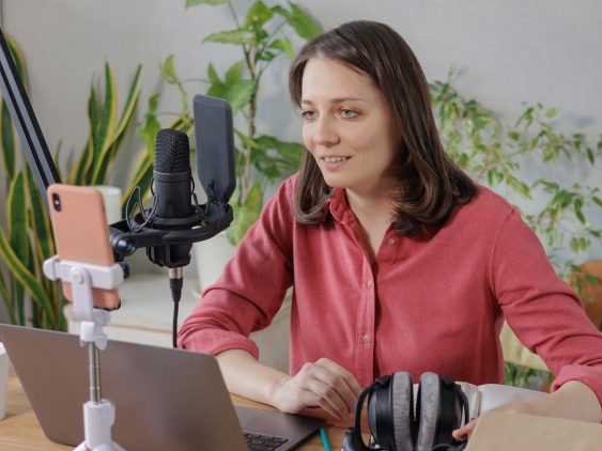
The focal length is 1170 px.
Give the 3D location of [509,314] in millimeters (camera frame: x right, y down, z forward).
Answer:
(339, 145, 1880)

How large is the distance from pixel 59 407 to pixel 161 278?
221 centimetres

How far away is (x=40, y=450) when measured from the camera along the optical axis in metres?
1.60

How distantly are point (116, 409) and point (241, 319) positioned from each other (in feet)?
1.63

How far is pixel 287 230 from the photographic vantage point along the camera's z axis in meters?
2.07

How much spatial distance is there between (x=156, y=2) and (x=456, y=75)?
0.96 meters

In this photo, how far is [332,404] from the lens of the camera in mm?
1672

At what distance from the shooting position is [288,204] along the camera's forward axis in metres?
2.06

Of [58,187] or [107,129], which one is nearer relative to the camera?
[58,187]

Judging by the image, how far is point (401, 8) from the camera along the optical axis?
133 inches

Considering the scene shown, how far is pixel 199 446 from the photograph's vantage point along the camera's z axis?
1519 mm

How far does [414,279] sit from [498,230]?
0.16 m

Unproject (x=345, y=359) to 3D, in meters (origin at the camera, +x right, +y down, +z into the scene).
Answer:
(0.08, 0.23, 2.02)

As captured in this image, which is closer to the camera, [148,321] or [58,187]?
[58,187]

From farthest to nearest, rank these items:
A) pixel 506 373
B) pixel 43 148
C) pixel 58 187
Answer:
pixel 506 373
pixel 43 148
pixel 58 187

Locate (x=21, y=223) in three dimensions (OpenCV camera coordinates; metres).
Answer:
(-0.86, 0.00, 3.68)

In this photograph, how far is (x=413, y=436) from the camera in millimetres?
1502

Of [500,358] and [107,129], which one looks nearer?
[500,358]

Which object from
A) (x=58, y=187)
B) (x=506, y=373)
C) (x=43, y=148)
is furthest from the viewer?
(x=506, y=373)

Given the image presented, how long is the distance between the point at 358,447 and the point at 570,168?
6.43 feet

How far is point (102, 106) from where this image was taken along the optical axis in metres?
3.77

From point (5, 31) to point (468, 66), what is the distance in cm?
149

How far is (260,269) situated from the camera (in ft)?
6.72
